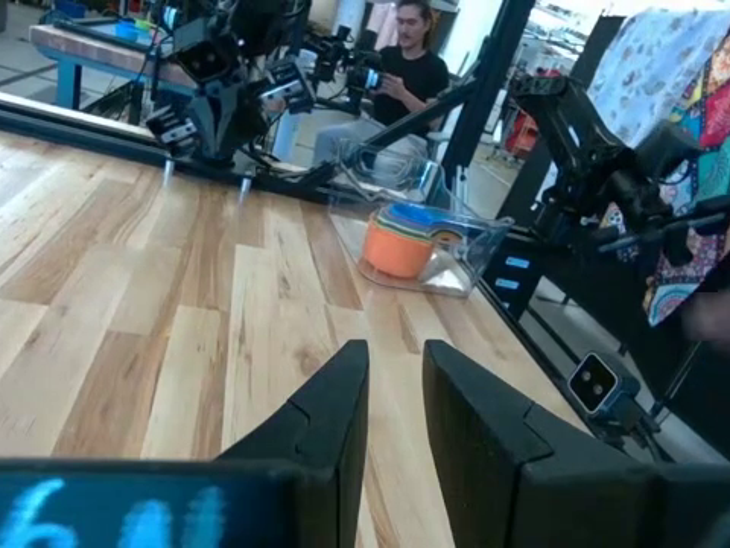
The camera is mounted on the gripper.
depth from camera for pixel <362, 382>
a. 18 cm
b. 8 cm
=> b
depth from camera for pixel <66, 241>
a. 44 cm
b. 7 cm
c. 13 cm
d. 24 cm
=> a
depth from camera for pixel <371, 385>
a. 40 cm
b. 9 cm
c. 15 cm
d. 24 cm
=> a
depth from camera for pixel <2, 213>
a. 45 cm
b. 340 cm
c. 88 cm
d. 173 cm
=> a
